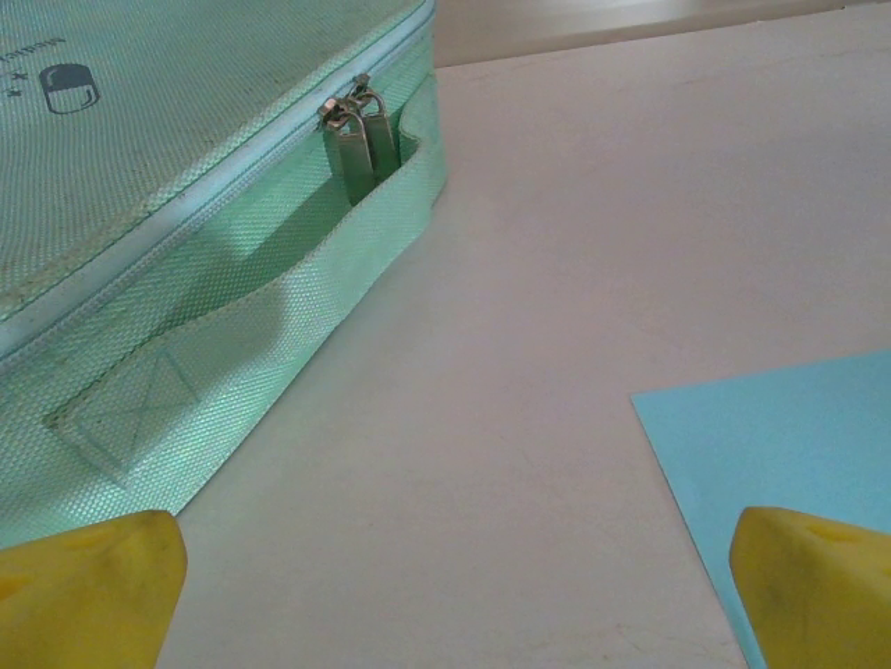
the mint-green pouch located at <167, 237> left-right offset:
Left: 7.0 centimeters
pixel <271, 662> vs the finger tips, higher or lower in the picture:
Lower
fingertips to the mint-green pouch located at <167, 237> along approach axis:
6.1 centimeters
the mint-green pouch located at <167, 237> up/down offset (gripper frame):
Up: 3.5 centimeters
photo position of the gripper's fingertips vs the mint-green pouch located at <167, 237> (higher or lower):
Lower
